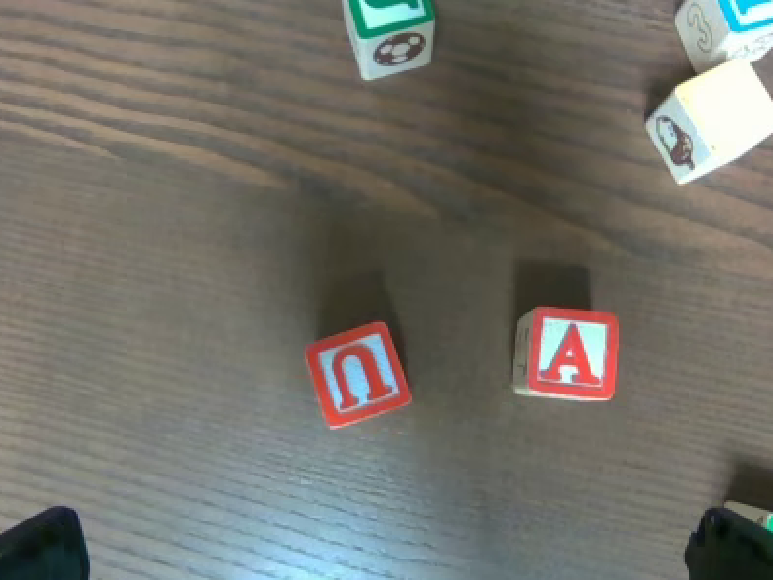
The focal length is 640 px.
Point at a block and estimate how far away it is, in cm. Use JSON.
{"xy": [352, 358], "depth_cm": 21.8}
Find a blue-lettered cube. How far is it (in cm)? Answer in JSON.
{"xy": [742, 6], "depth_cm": 23.2}
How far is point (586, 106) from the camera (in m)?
0.260
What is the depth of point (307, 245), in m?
0.255
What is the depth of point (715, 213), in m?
0.253
